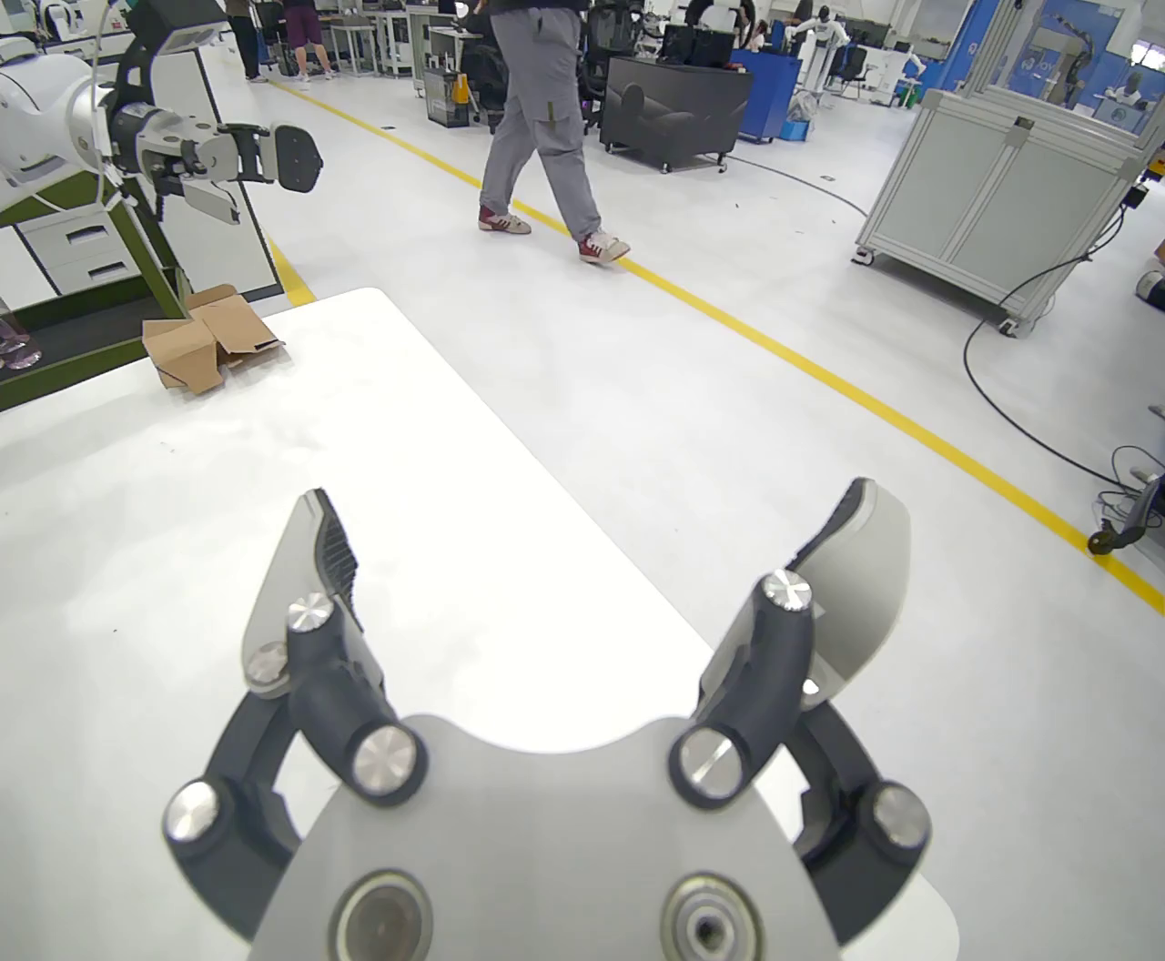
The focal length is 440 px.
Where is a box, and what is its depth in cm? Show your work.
Position in the image: (224, 331)
Edge pixels: (157, 367), (253, 311)
Apparent size = sqrt((253 - 157)^2 + (367 - 311)^2) = 111 px
Actual size: about 14.4 cm
Distance from the camera = focal length * actual size / apparent size = 440 * 14.4 / 111 = 57.1 cm
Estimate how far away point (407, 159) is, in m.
2.513
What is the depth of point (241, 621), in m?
0.371
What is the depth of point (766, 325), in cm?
197.0
